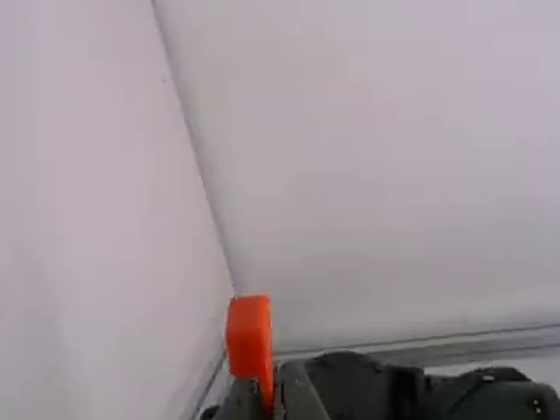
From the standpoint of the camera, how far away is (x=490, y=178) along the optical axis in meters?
0.879

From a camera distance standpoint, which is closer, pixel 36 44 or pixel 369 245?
pixel 36 44

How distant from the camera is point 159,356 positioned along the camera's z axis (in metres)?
0.741

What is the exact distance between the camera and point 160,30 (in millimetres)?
904

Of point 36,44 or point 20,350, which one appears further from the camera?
point 36,44

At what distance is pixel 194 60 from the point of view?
36.02 inches

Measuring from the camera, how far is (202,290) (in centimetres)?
90.1

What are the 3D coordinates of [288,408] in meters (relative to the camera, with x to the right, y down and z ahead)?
(0.001, 0.026, 0.078)

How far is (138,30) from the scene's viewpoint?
83.1cm

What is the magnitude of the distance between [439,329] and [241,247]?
0.360 metres

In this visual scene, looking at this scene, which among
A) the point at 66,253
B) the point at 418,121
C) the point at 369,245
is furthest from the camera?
the point at 369,245

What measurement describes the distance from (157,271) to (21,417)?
29.9 cm

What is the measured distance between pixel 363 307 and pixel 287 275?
0.457ft

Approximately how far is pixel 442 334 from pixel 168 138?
55.2 centimetres

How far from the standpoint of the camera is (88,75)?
26.87 inches

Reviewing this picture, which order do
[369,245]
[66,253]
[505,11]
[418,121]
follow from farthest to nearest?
[369,245] > [418,121] > [505,11] > [66,253]

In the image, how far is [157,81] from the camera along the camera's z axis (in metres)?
0.867

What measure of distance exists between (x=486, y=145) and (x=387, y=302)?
1.002 feet

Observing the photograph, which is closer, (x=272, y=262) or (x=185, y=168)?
(x=185, y=168)

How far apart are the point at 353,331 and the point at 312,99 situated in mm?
406

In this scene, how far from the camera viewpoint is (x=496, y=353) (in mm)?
938

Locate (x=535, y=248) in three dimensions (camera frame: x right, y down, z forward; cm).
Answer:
(39.1, 5.9, 90.1)

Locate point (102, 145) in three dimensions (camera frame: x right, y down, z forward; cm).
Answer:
(-21.1, -7.6, 68.5)
